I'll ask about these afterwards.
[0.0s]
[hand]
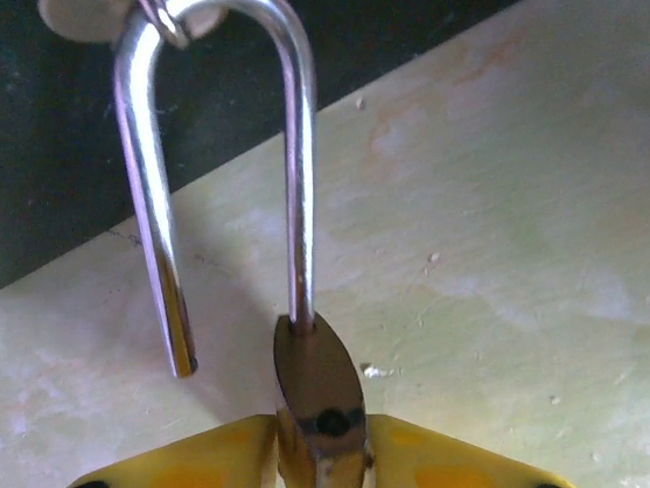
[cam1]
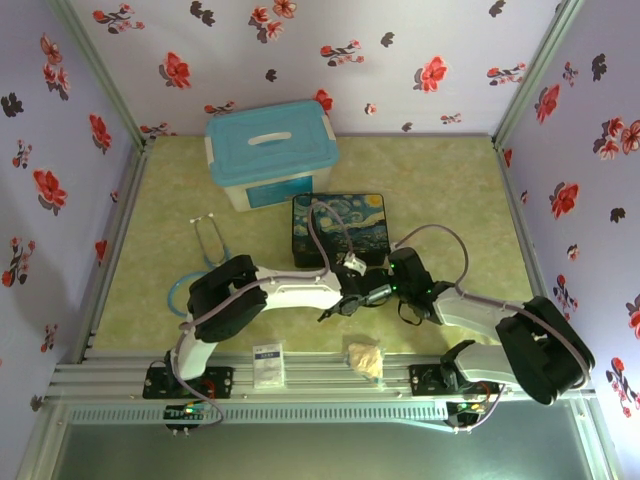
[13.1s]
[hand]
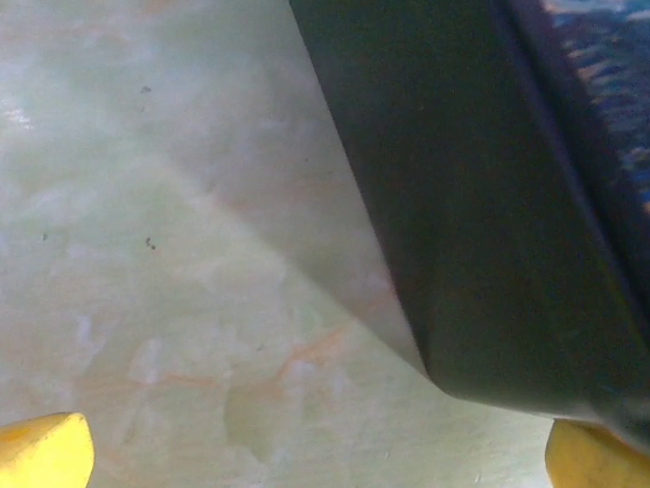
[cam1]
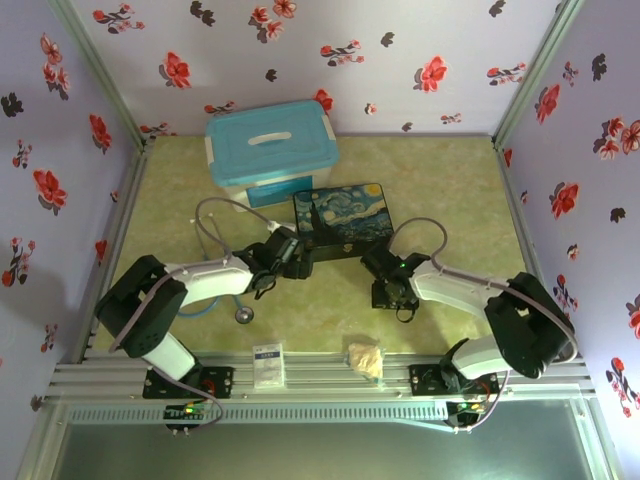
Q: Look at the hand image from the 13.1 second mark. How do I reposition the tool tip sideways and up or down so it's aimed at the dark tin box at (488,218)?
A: 2.5 centimetres to the right, then 4.5 centimetres up.
